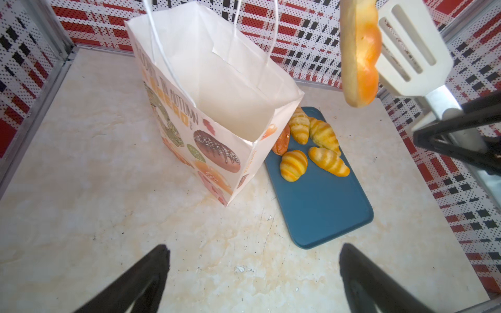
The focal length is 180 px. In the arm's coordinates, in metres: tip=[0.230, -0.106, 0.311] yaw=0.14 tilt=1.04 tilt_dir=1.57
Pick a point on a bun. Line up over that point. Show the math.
Bun: at (361, 33)
Going straight down, the gripper lands at: (214, 267)
Gap right in the picture ≈ 0.074 m
Gap up in the picture ≈ 0.142 m
Picture right, in the arm's axes = (cos(yaw), sin(yaw)) = (cos(0.14), sin(0.14)) = (0.990, 0.140)
Picture up, in the arm's axes = (-sin(yaw), cos(yaw)) = (-0.140, 0.990)
Move = gap right × picture right + gap up × picture up = 0.074 × (0.990, 0.140) + 0.142 × (-0.140, 0.990) = (0.053, 0.151) m
Goal = tip + move = (0.230, -0.106) + (0.053, 0.151) = (0.283, 0.045) m
Length of the move = √(0.053² + 0.151²) = 0.160 m
Lined up before the move (within 0.02 m)? 0.160 ≥ 0.02, so no
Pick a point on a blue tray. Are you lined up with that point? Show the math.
Blue tray: at (326, 206)
Going straight down, the gripper lands at: (214, 267)
Gap right in the picture ≈ 0.275 m
Gap up in the picture ≈ 0.129 m
Picture right, in the arm's axes = (cos(yaw), sin(yaw)) = (cos(0.14), sin(0.14)) = (0.990, 0.140)
Picture up, in the arm's axes = (-sin(yaw), cos(yaw)) = (-0.140, 0.990)
Move = gap right × picture right + gap up × picture up = 0.275 × (0.990, 0.140) + 0.129 × (-0.140, 0.990) = (0.254, 0.166) m
Goal = tip + move = (0.230, -0.106) + (0.254, 0.166) = (0.484, 0.060) m
Length of the move = √(0.254² + 0.166²) = 0.303 m
Lined up (within 0.02 m)? 0.303 ≥ 0.02, so no
